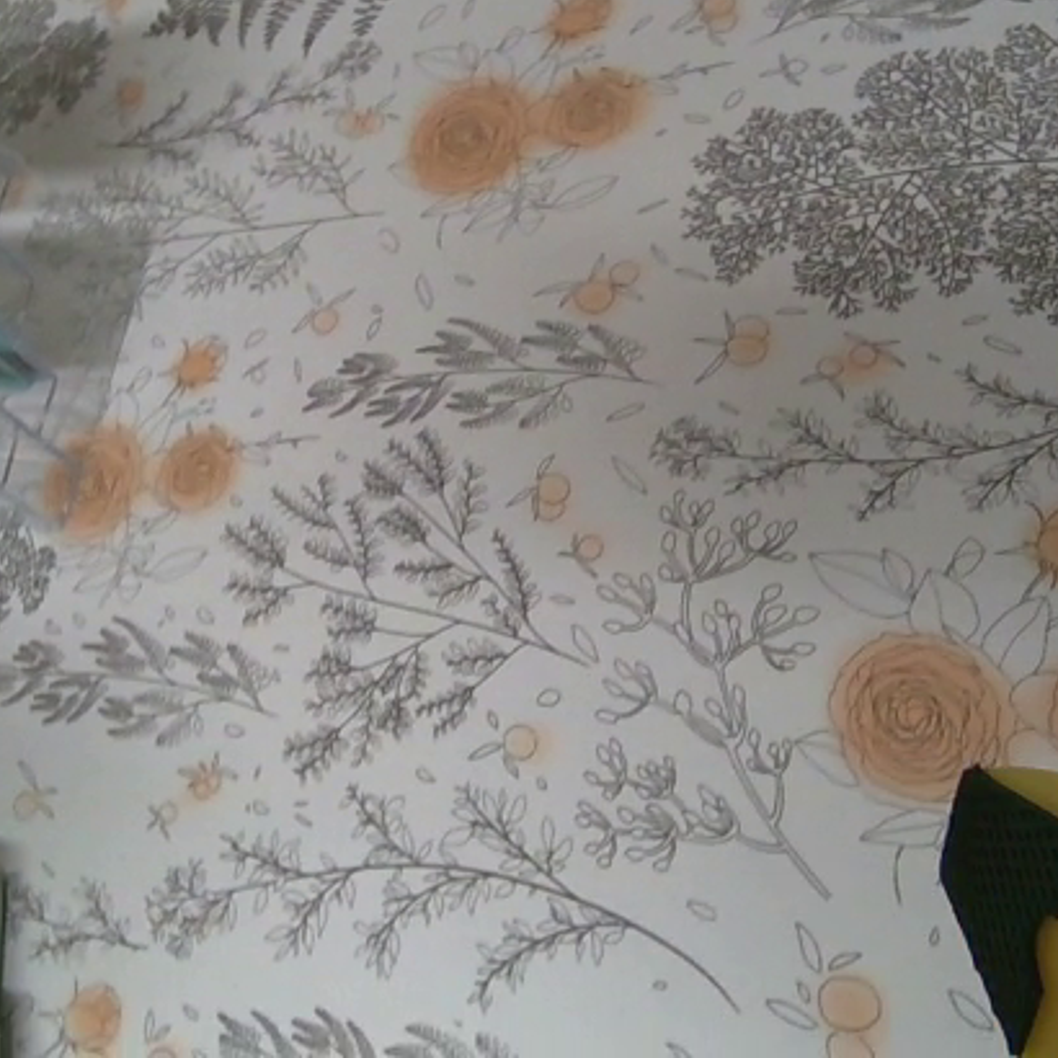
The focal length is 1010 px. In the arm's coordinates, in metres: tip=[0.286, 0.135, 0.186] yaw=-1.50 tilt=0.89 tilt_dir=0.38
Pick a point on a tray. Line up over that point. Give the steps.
Tray: pixel (50, 259)
Where the gripper would land: (702, 841)
Gap right in the picture: about -0.222 m
Gap up in the picture: about 0.212 m
Picture right, in the arm's axes = (cos(yaw), sin(yaw)) = (cos(-1.50), sin(-1.50)) = (0.071, -0.997)
Picture up, in the arm's axes = (-sin(yaw), cos(yaw)) = (0.997, 0.071)
Move = gap right * picture right + gap up * picture up = -0.222 * (0.071, -0.997) + 0.212 * (0.997, 0.071) = (0.196, 0.236) m
Target = tip + move = (0.286, 0.135) + (0.196, 0.236) = (0.482, 0.371) m
Length of the move = sqrt(0.196^2 + 0.236^2) = 0.307 m
Lined up before moving (within 0.02 m)? 0.307 >= 0.02, so no
